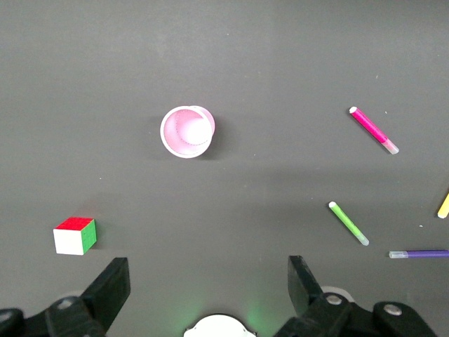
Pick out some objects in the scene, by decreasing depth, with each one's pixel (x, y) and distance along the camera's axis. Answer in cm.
purple marker: [424, 253], 60.5 cm
green marker: [339, 213], 58.0 cm
colored cube: [75, 235], 57.3 cm
pink cup: [186, 131], 55.1 cm
pink marker: [355, 111], 52.9 cm

